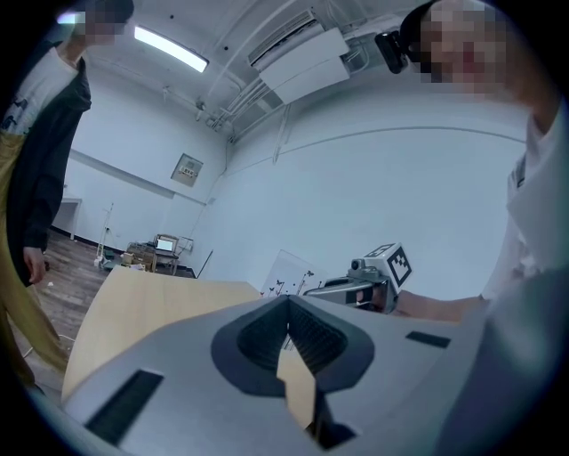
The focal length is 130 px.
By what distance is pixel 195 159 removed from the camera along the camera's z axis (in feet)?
7.312

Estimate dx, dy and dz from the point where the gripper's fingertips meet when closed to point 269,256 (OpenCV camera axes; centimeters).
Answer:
(-10.7, 16.8, 94.9)

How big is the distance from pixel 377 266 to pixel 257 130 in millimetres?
2766

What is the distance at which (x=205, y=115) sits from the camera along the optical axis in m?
1.975

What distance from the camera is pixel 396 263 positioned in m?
0.178

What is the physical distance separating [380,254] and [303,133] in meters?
1.538

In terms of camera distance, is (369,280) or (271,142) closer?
(369,280)

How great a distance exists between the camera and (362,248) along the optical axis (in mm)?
643

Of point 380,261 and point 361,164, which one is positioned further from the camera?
point 361,164

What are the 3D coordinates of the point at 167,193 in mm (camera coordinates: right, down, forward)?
(-2155, -653, 2040)

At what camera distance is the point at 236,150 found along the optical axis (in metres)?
2.565

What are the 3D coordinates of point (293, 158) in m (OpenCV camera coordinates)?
(0.114, -0.686, 1.221)

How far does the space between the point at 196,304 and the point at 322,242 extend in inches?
30.88

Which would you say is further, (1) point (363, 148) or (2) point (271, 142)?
(2) point (271, 142)

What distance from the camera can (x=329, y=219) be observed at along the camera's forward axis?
815 mm

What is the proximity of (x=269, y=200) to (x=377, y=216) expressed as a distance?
91.1 cm

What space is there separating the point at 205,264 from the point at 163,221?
1.281m

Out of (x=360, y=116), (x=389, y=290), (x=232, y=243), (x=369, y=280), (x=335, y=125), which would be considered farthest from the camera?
(x=232, y=243)

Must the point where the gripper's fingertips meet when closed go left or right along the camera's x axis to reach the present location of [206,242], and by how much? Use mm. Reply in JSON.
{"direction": "left", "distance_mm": 1263}

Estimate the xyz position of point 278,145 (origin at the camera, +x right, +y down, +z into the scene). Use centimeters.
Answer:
(-4.0, -97.4, 143.6)

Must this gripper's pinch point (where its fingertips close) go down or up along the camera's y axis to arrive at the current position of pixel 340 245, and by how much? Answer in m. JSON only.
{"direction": "down", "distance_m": 0.044}

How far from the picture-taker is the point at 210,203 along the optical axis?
2522 millimetres

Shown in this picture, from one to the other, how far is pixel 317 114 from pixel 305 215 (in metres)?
1.258

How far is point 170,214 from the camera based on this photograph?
2117 mm

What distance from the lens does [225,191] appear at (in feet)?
7.055

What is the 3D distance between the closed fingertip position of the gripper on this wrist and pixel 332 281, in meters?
0.162

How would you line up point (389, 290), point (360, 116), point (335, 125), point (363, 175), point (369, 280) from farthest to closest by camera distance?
point (335, 125), point (360, 116), point (363, 175), point (369, 280), point (389, 290)
